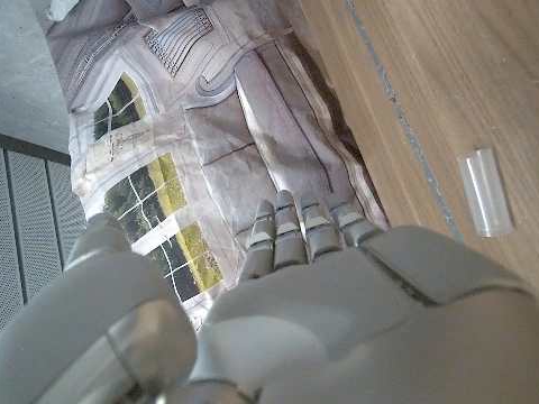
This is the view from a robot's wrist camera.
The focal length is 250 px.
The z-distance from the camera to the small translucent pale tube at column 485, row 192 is twenty centimetres.
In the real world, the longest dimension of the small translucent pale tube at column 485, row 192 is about seven centimetres.
